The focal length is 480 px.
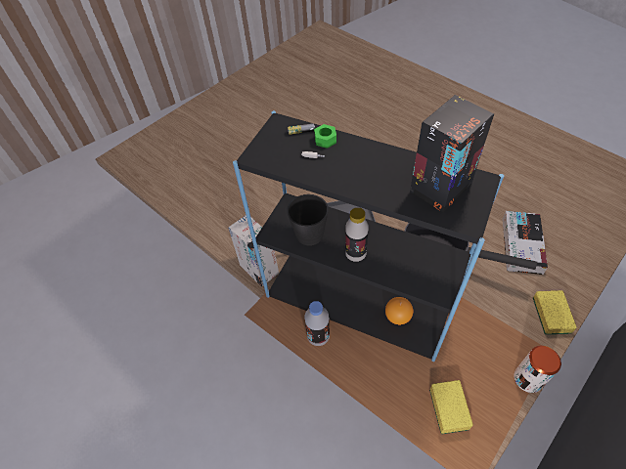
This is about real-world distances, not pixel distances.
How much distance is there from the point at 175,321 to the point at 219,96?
103.1cm

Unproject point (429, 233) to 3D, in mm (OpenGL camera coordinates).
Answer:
(335, 4, -1357)

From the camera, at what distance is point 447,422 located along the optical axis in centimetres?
101.9

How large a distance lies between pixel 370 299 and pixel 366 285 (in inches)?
1.65

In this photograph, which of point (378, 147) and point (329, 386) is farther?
point (329, 386)

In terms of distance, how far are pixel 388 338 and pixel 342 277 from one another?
0.206 m

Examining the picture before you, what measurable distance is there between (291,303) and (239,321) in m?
0.993

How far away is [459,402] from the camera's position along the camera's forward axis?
1.043m

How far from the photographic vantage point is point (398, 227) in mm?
1387

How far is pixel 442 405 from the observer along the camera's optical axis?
1.040m

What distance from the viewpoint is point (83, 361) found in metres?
2.096

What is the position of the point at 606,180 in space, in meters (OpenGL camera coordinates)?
(0.918, 0.169, -1.459)

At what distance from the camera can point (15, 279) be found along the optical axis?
2365 millimetres

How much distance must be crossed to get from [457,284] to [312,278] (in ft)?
1.400

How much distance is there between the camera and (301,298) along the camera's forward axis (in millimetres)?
1245

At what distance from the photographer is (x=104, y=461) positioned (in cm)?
184.7

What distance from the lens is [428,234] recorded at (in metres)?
1.360

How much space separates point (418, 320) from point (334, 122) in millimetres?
801

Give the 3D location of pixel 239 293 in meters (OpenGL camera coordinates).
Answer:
(-0.345, -0.278, -2.258)
